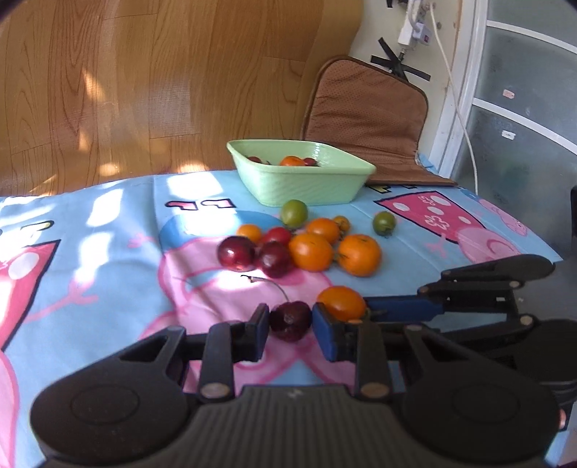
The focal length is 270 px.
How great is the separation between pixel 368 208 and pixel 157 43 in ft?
1.300

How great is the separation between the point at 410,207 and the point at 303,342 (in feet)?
1.002

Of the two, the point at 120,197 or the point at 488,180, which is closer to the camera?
the point at 120,197

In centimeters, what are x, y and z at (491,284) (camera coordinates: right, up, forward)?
(12.4, -2.9, 12.9)

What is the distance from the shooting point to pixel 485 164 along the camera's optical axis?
1.988ft

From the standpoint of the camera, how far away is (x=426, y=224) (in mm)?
335

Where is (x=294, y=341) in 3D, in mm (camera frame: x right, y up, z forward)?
(3, -61, 145)

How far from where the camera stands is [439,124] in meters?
0.684

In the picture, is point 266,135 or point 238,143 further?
point 266,135

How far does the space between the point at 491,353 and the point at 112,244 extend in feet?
0.925

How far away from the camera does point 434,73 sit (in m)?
0.573

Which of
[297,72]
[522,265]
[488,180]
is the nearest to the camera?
[522,265]

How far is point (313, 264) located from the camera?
211 mm

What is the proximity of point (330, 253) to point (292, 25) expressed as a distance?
0.394 metres

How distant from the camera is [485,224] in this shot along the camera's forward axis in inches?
15.02

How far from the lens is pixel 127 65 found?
0.954ft

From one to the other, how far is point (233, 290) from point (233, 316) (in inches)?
0.98

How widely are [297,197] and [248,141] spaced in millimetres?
161

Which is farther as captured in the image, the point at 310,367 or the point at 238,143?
the point at 238,143

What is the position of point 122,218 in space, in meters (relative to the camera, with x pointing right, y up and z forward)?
(-0.176, 0.019, 0.247)

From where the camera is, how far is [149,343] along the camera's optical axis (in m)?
0.077

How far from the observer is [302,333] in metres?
0.143

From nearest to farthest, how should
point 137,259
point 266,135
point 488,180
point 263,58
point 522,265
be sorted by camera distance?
point 522,265 → point 137,259 → point 263,58 → point 266,135 → point 488,180
